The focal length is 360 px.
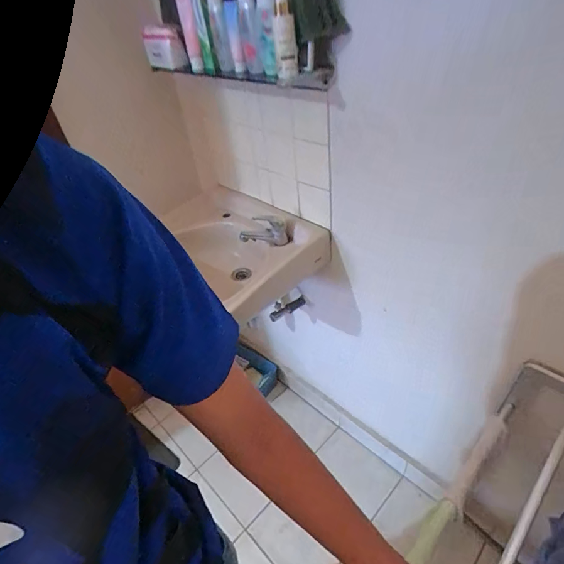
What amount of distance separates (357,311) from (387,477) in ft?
2.339

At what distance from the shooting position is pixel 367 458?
1.378 metres

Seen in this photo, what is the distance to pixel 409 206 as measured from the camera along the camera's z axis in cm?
77.8

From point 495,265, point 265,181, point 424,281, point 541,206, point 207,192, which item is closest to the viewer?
point 541,206

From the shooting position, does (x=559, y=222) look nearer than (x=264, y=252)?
Yes

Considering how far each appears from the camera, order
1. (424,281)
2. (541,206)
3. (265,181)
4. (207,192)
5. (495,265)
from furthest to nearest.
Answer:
1. (207,192)
2. (265,181)
3. (424,281)
4. (495,265)
5. (541,206)

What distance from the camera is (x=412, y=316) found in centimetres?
99.9

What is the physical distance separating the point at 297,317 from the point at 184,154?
0.694m

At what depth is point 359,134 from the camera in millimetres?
802

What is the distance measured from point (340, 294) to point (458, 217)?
433 millimetres

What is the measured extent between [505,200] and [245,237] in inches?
25.52

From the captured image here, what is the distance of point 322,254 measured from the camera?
3.299 ft

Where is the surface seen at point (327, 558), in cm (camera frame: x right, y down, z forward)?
(14.3, 87.3, 112.0)

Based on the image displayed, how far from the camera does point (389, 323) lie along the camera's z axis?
104.3 centimetres

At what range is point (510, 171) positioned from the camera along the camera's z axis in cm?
49.1

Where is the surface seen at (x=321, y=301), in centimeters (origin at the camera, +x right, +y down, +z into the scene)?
(12.5, 6.4, 114.4)

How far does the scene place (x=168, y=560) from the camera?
1.101ft

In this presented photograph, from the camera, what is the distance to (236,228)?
112.0cm

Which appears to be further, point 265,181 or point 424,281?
point 265,181

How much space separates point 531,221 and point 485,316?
1.158 ft

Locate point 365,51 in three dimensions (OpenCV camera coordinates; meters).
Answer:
(0.135, -0.369, 0.596)

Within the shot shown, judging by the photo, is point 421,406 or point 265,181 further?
point 421,406

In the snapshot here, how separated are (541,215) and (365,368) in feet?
2.536
